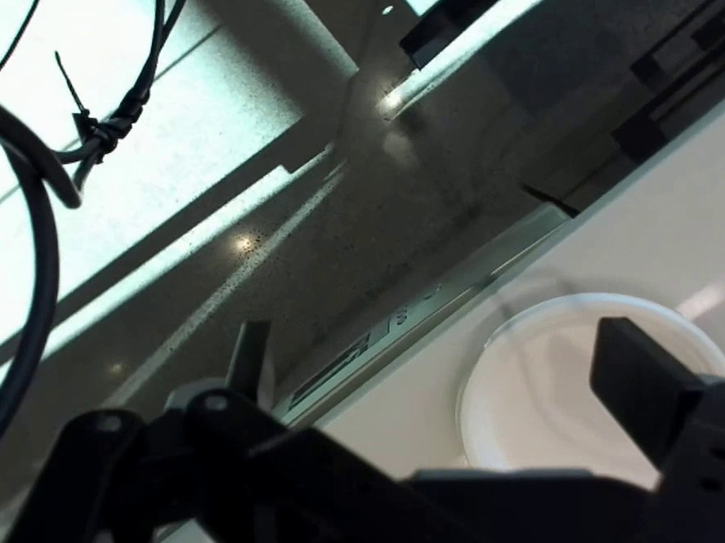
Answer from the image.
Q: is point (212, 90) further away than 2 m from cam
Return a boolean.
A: false
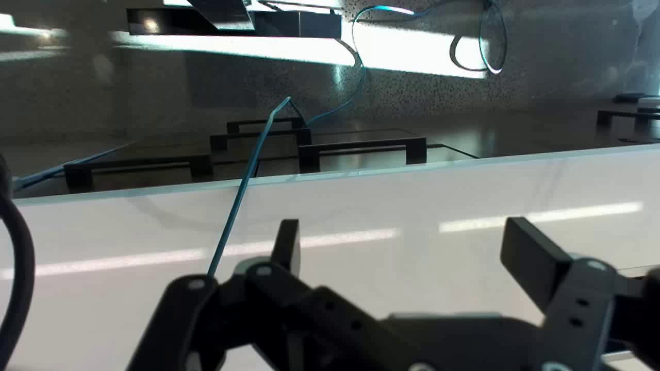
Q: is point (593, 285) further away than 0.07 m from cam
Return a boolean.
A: true
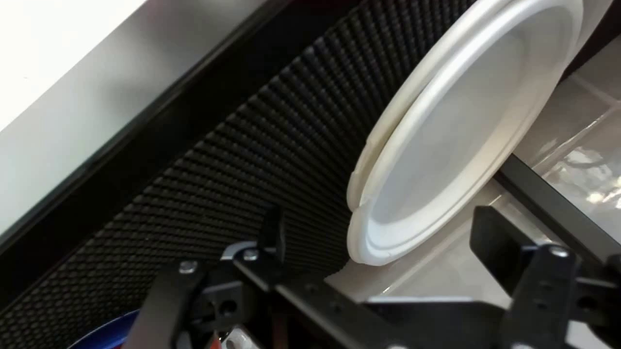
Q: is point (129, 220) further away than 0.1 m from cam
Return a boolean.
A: true
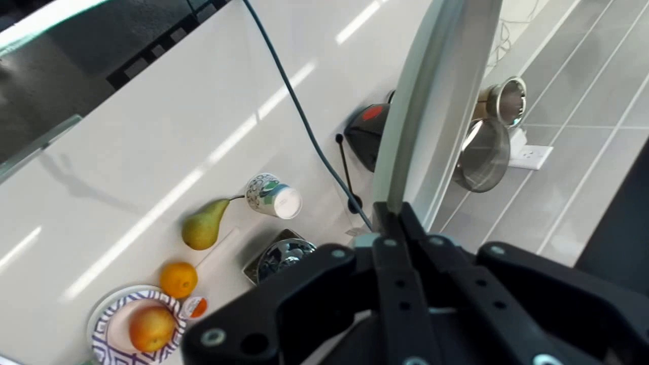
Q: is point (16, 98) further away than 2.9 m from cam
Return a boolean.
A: false
